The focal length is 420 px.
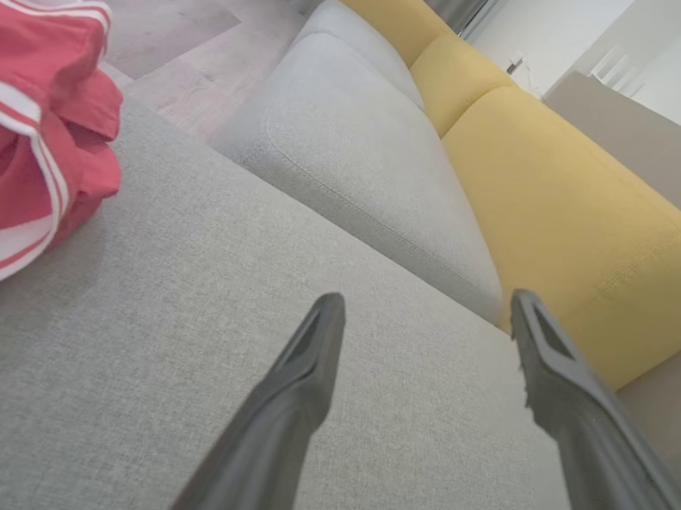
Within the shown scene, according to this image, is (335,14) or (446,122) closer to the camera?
(446,122)

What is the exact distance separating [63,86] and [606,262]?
0.773 metres

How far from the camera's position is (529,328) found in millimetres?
86

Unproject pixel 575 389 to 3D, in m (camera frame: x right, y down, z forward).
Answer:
(0.041, 0.024, 0.068)

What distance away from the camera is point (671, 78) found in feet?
4.960

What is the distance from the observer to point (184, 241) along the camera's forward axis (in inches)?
12.23

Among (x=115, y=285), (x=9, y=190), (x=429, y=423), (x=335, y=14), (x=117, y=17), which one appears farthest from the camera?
(x=335, y=14)

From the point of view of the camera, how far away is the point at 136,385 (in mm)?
220

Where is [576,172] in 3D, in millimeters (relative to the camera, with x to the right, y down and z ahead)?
(531, -191, 878)

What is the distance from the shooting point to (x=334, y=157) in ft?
2.201

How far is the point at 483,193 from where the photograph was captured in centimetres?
115.5

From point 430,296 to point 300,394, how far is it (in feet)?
1.419

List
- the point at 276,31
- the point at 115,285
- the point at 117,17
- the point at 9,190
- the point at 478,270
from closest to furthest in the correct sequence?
1. the point at 9,190
2. the point at 115,285
3. the point at 478,270
4. the point at 117,17
5. the point at 276,31

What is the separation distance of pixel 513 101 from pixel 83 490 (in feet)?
4.892

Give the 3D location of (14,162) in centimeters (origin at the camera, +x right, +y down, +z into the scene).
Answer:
(-13.2, -3.8, 19.7)

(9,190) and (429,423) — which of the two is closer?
(9,190)

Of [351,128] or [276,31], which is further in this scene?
[276,31]

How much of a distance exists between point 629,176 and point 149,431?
0.965 metres

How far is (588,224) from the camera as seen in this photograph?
2.506 feet

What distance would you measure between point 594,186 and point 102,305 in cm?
88.9

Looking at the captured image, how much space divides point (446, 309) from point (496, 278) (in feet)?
1.255

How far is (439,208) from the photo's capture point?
31.46 inches

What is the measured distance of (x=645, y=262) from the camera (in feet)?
2.122
